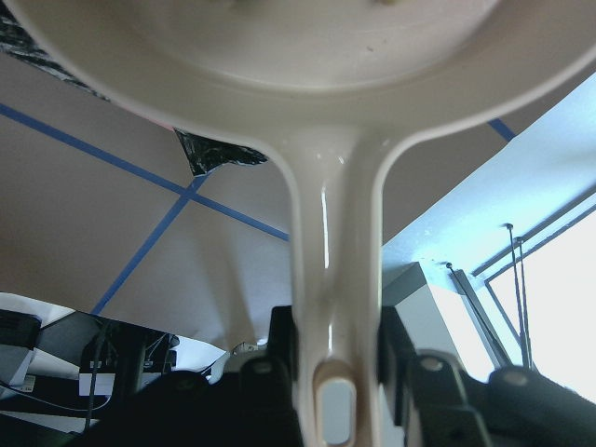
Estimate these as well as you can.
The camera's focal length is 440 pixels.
In this image, the depth of the spot at pixel (134,77) is roughly 14.5 cm.
The Euclidean distance from the spot at pixel (188,279) to the spot at pixel (268,60) measures 39.4 cm.
Relative to the camera, the spot at pixel (279,254) sits at a depth of 51.7 cm.
